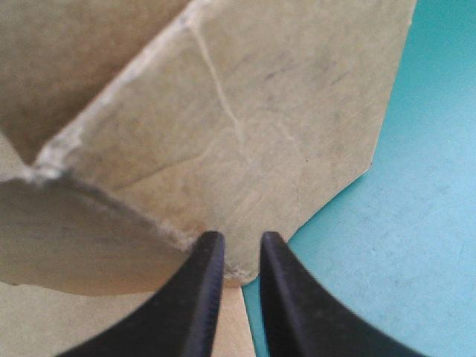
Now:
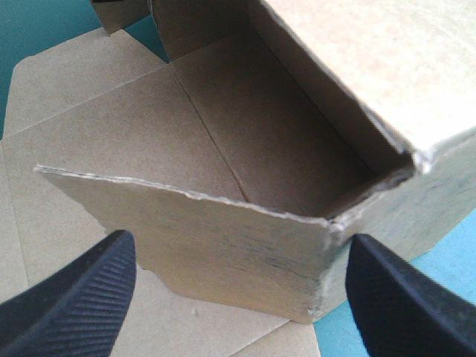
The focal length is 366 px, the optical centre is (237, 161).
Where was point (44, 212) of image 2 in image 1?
out of view
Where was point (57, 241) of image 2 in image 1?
out of view
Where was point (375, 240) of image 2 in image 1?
on the gripper
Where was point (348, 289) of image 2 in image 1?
on the gripper
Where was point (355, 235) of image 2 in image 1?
on the gripper
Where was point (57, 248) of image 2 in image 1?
out of view
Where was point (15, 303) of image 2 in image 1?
on the gripper
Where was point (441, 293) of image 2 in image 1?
on the gripper
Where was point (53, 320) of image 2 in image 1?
on the gripper
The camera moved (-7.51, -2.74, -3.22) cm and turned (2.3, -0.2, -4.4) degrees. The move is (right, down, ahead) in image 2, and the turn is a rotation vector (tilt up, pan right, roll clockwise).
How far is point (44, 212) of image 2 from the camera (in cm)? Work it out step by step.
Match in image 1: out of view, so can't triangulate
Depth ≈ 31.9 cm
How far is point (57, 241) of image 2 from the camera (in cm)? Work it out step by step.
Match in image 1: out of view, so can't triangulate
Depth ≈ 30.5 cm
